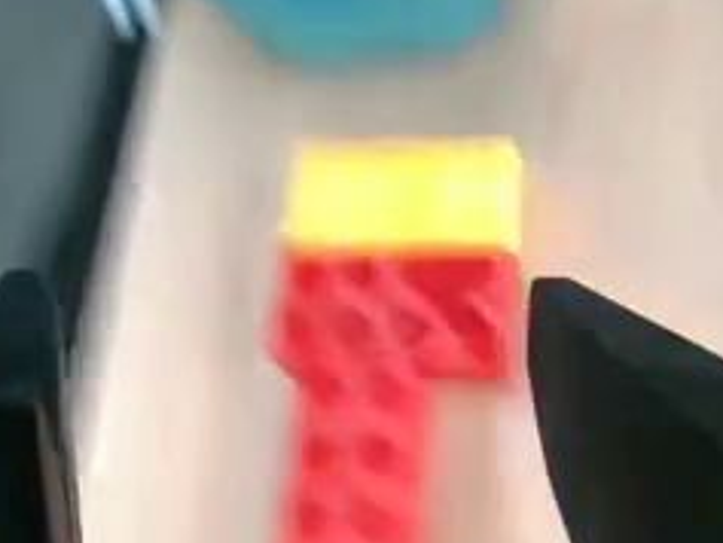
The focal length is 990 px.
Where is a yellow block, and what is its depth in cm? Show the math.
Location: (385, 193)
Edge pixels: (288, 192), (520, 195)
Apparent size = √((520 - 288)² + (195 - 192)²) = 232 px
Physical size ≈ 6.5 cm
Depth = focal length · physical size / apparent size = 990 · 6.5 / 232 = 27.7 cm
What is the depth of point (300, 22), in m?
0.310
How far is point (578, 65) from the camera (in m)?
0.305
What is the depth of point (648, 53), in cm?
30.1
